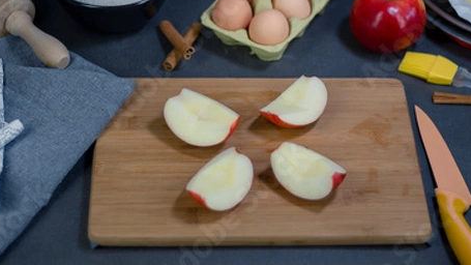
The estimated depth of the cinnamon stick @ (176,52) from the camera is 110.5 cm.
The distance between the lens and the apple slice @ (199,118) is 101.0 cm.
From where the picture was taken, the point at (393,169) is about 98.6 cm away.
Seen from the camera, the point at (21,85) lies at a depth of 104.7 cm.
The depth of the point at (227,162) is 96.8 cm.
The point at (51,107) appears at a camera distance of 102.8 cm.
